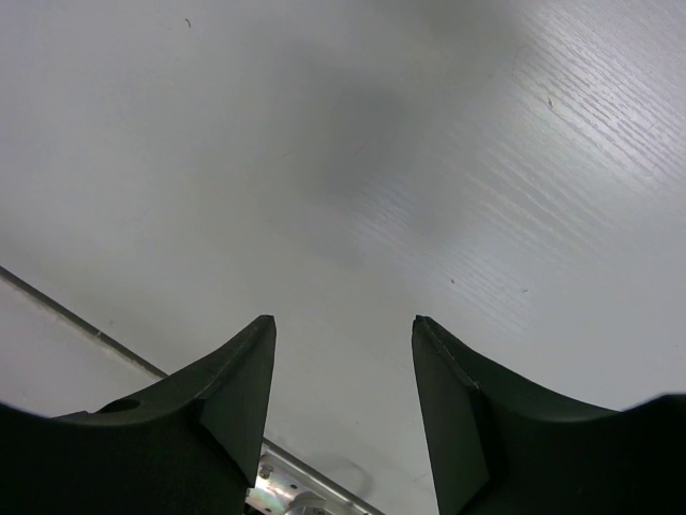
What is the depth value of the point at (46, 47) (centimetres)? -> 24.9
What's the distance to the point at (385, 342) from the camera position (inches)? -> 11.4
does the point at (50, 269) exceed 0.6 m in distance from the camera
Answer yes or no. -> no
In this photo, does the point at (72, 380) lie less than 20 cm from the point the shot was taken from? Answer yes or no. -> no
